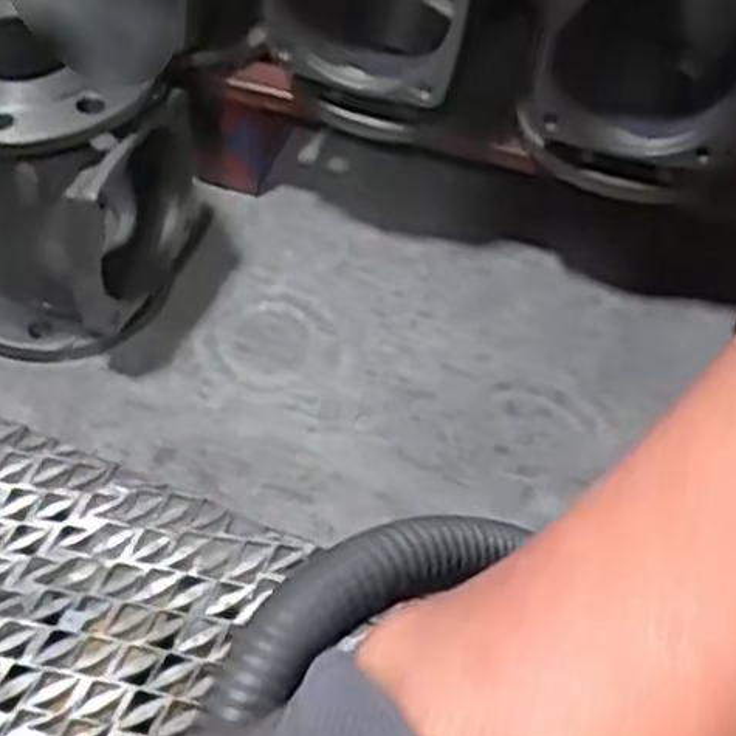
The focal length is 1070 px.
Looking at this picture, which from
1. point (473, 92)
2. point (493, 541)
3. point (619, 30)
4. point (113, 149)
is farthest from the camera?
point (473, 92)

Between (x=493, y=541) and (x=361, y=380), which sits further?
(x=361, y=380)

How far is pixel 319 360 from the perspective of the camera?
2.936 feet

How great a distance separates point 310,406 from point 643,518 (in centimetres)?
66.5

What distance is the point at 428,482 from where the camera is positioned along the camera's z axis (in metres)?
0.830

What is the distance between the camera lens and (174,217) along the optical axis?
86.4cm

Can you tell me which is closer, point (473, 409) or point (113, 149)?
point (113, 149)

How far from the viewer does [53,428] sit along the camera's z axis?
2.671 feet

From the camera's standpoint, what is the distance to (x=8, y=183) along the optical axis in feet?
2.519

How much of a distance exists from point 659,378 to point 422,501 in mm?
252

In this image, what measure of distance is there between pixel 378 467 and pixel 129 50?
1.412 feet

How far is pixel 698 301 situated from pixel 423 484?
1.165ft

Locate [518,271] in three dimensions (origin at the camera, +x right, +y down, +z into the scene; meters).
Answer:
(0.138, -0.088, 1.005)

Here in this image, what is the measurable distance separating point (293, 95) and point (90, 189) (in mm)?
242

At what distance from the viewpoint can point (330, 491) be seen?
0.808 metres

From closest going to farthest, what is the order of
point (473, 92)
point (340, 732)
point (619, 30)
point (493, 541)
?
point (340, 732), point (493, 541), point (619, 30), point (473, 92)

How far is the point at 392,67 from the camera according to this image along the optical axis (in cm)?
83.8

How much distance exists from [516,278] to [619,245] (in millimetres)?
98

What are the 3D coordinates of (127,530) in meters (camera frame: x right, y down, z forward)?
(-0.122, 0.083, 0.536)

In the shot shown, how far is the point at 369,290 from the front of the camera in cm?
96.2

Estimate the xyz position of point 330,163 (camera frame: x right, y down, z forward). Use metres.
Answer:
(-0.036, -0.194, 1.028)

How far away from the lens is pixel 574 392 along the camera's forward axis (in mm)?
914

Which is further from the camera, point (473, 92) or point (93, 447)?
point (473, 92)
